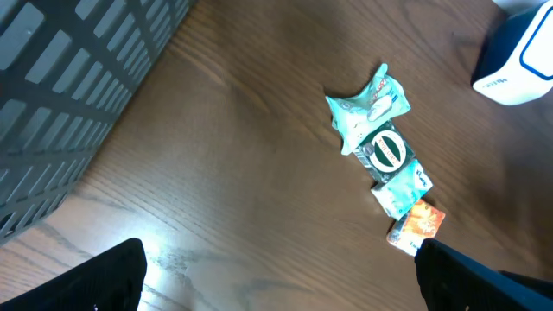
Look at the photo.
Estimate the left/right move needed to align the gripper with the teal packet at (361, 111). I need it in centimetres. A rough figure will do. 10 cm to the right
Compute the lateral displacement of the orange packet at (417, 225) from the center of the fingertips. I need it in centimetres. A rough figure will do. 19 cm to the right
In gripper-forward terms, how far away is the orange packet at (417, 225) from the tips? I need it in centimetres. A rough figure will do. ~23 cm
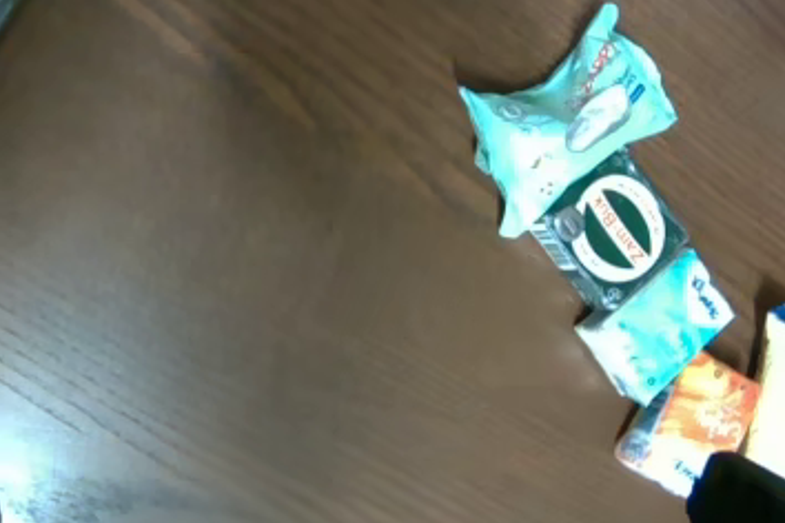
Estimate the left/right move needed to align the gripper with the round label at (626, 229). I need it in centimetres. A rough figure will do. 15 cm to the right
In gripper-forward terms, how far away is the round label at (626, 229) from the tips? I need it in centimetres. A rough figure will do. ~27 cm
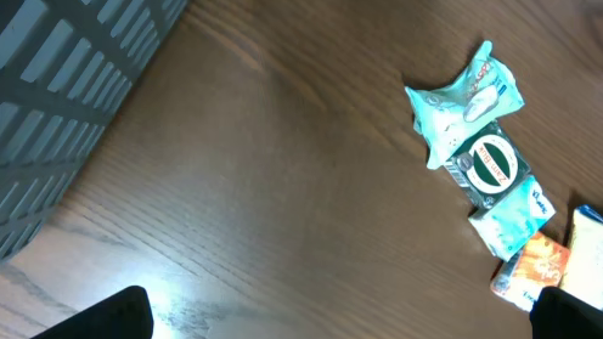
Estimate the left/right move needed to align the gripper with the round label at (496, 165). I need it in centimetres. A rough figure will do. 15 cm to the right
In gripper-forward terms, how far away is the round label at (496, 165) from the tips? I need it in centimetres. A rough figure will do. ~27 cm
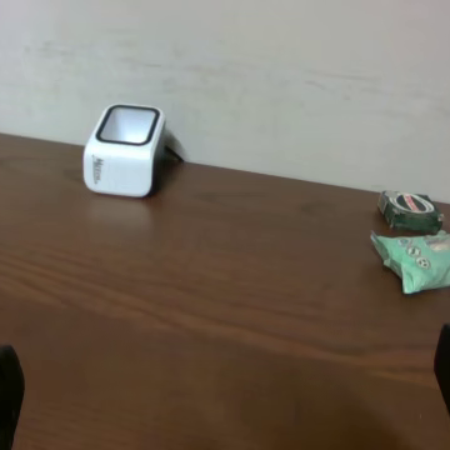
Estimate the left/right move needed to align the gripper with the green packet at (436, 261). I need it in centimetres. A rough figure will do. 21 cm to the right
In gripper-forward terms, how far away is the green packet at (436, 261) from the tips? I need it in centimetres. A rough figure will do. ~27 cm
